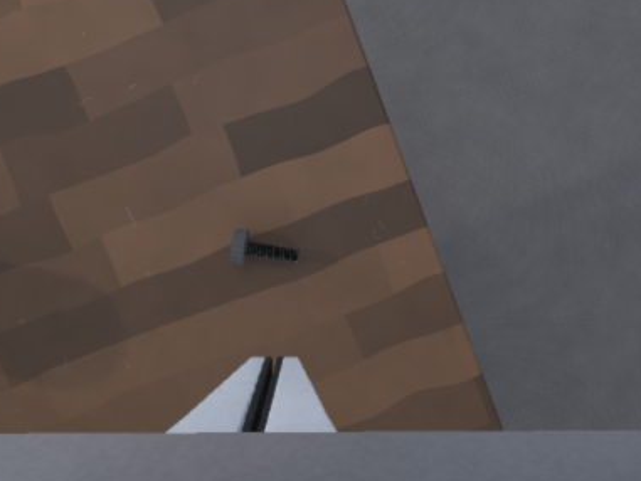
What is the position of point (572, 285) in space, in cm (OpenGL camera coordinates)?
(49.7, -8.8, -115.4)

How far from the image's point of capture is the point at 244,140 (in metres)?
0.407

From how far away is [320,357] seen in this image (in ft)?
1.394

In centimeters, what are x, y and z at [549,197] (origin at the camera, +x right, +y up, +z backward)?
(44.2, 8.2, -113.4)

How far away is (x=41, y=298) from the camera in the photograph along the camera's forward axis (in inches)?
16.61

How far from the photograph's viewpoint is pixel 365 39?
110.4 centimetres

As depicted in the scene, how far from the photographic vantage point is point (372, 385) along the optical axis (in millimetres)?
427

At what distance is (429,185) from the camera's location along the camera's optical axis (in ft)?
3.721

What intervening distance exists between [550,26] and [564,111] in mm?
160

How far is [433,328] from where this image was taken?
1.382 ft

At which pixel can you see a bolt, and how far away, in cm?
(258, 249), 40.1 cm

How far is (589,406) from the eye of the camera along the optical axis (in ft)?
3.881
